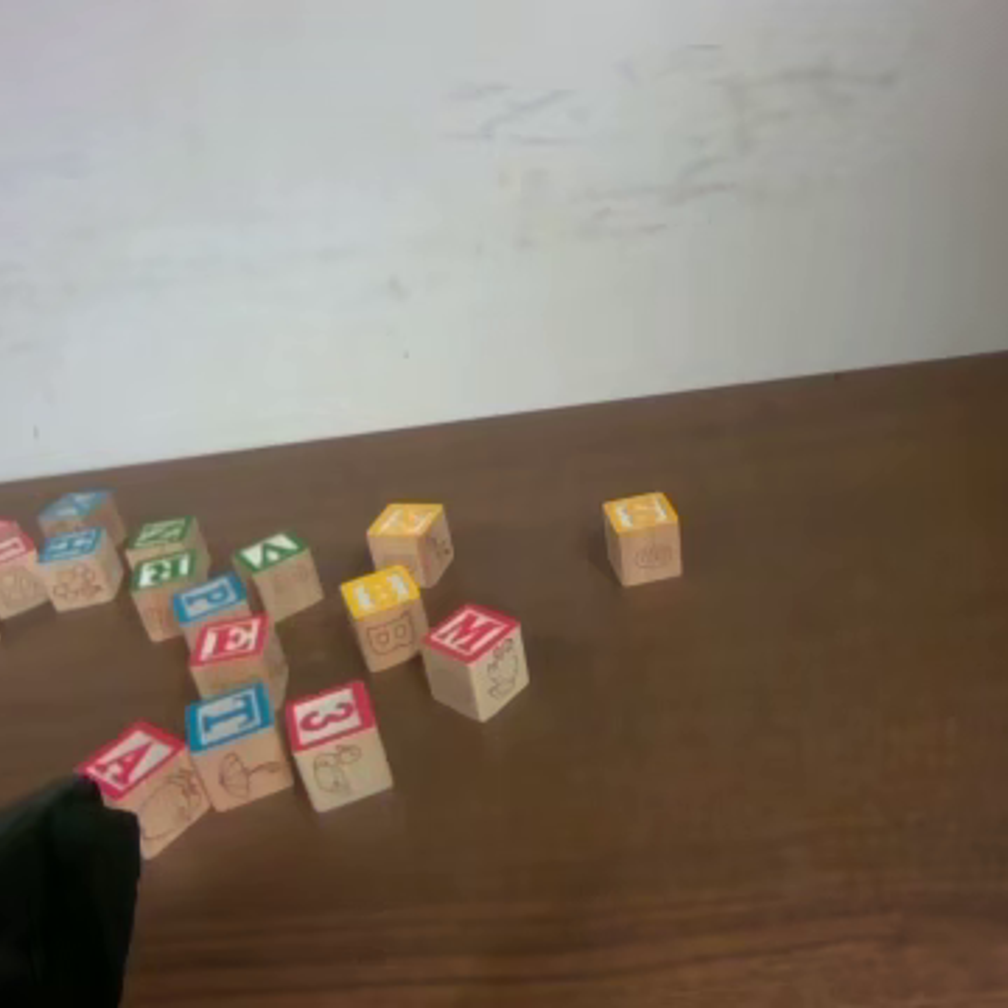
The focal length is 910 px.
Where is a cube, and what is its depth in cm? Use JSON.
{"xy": [239, 754], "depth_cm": 32.9}
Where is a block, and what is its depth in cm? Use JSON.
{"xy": [331, 729], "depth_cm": 32.8}
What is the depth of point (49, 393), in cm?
61.1
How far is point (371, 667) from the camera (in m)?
0.401
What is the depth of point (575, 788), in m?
0.329
